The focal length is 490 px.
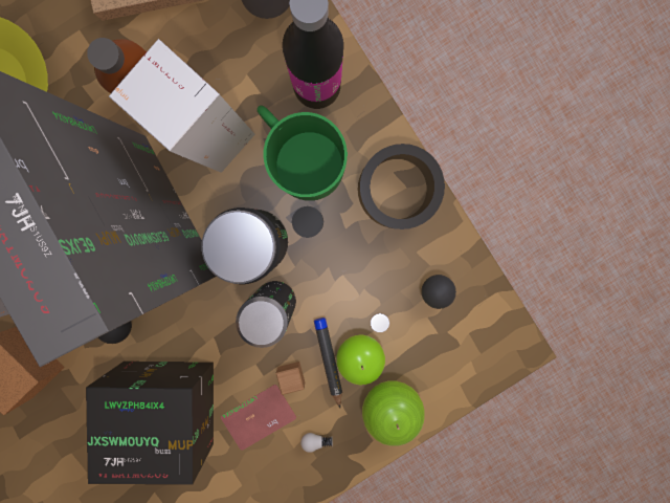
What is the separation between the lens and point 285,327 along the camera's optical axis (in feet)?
1.630

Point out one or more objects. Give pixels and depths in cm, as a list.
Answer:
- box [181,109]: 41.4 cm
- bulb [314,442]: 61.9 cm
- card [258,417]: 63.7 cm

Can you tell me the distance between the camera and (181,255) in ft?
1.698

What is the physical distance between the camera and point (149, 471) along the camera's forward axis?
0.539 m

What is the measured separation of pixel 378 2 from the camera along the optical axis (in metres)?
1.399

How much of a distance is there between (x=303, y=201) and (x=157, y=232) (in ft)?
0.648

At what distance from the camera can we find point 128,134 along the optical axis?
54.7cm

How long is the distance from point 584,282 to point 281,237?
4.043 feet

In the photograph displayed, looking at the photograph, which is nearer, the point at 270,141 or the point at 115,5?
the point at 270,141

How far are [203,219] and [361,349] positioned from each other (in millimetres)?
257

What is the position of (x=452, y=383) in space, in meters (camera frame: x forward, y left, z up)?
(0.637, -0.154, -0.172)

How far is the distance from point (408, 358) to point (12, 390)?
48.1 centimetres

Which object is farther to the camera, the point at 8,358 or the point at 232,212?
the point at 8,358

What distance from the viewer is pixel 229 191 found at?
61.8cm

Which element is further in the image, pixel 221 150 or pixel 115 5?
pixel 115 5

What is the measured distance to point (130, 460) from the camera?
538 millimetres

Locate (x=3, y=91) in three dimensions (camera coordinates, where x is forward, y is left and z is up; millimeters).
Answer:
(332, 227, 109)

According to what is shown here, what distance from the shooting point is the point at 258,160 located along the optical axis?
61.5cm
